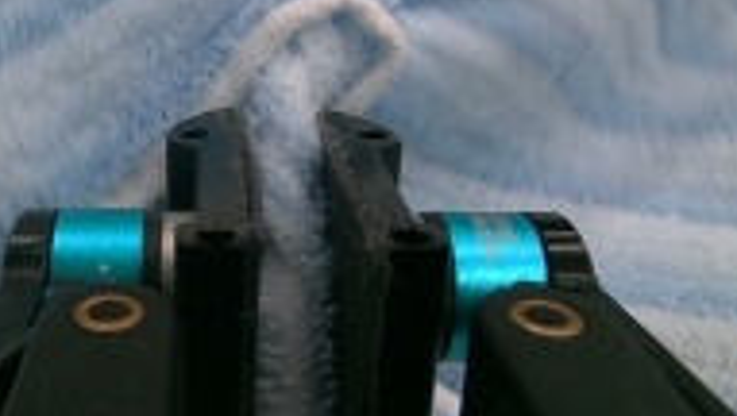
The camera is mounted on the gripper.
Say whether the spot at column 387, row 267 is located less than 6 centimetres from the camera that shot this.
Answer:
No
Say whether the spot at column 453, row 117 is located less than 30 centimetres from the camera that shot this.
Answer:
Yes
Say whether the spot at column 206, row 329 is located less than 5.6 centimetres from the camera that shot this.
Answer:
No
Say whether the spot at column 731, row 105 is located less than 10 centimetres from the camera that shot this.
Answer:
No
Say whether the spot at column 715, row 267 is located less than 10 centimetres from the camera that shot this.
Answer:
No
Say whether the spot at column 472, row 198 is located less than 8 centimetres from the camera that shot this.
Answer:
No
